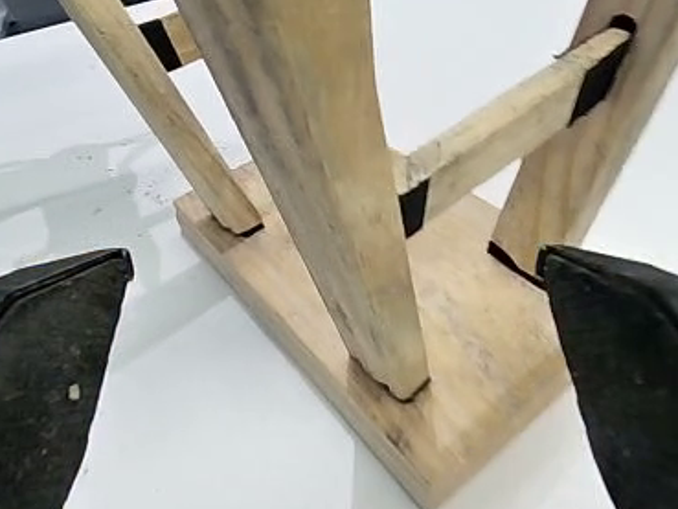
Input: Let me know the depth of pixel column 258, row 467. Tell me briefly.
Output: 24.8 cm or so.
Input: Depth order question: does pixel column 111, row 26 come after pixel column 48, row 407 going away from the camera? Return a boolean.
Output: True
Input: Estimate depth: pixel column 386, row 300. Tell me briefly.
Output: Close to 16.9 cm.
Input: What is the distance between the camera and pixel column 258, row 212? Tell me briefly.
Output: It's about 32.4 cm away.
Input: If I'm looking through this camera, how far away is pixel column 19, row 192? Tell me briefly.
Output: 44.1 cm from the camera.
Input: Does pixel column 546, row 412 fall at a range of less than 10 cm from the camera? Return a boolean.
Output: False
Input: How far do you reckon pixel column 258, row 212 is from pixel column 19, row 192? Tell me briefly.
Output: I get 23.9 cm.
